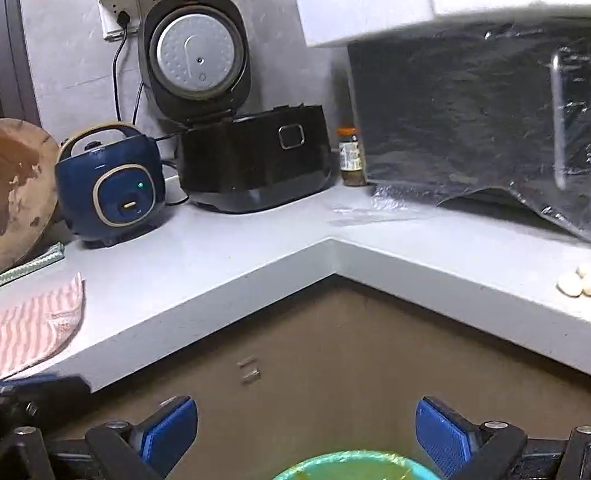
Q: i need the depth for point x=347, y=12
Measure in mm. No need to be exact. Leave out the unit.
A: 572
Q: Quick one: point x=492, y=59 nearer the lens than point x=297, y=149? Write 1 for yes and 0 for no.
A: 1
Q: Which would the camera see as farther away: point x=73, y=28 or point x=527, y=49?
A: point x=73, y=28
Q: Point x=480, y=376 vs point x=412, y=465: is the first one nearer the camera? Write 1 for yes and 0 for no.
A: 1
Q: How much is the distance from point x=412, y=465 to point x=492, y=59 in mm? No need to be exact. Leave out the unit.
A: 585
